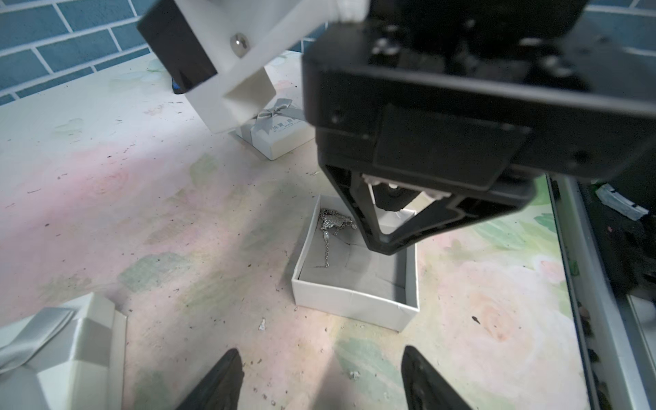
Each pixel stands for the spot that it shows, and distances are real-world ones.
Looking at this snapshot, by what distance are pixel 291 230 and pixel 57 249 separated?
183 millimetres

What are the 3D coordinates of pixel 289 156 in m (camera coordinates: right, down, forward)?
(-0.035, -0.065, 0.254)

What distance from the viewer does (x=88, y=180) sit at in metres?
0.230

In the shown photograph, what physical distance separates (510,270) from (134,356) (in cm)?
25.8

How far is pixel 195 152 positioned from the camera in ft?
0.843

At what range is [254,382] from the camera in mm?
126

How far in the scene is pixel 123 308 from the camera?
0.152 meters

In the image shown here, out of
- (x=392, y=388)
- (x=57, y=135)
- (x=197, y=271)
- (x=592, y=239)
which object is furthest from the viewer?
(x=57, y=135)

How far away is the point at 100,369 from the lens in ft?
0.379

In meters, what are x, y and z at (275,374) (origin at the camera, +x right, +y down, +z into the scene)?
(-0.025, 0.081, 0.129)

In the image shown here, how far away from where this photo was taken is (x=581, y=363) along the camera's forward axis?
13.7 cm

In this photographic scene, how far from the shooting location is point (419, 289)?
0.161 meters

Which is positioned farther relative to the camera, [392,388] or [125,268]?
[125,268]

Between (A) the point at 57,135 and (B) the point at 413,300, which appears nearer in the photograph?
(B) the point at 413,300

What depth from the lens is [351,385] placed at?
126 millimetres

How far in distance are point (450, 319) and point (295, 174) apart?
0.573 feet

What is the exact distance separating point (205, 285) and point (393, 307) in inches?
4.96
